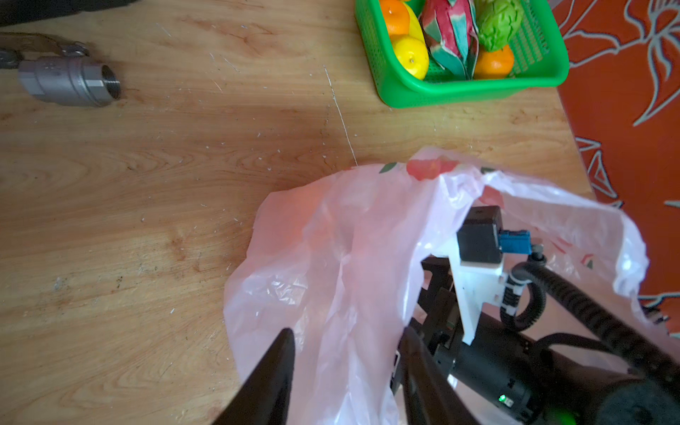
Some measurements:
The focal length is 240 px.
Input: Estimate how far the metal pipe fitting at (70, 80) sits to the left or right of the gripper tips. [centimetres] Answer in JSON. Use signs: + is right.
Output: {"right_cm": -27.1}
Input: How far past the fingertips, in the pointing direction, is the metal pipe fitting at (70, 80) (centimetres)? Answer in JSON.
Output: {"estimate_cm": 20.1}
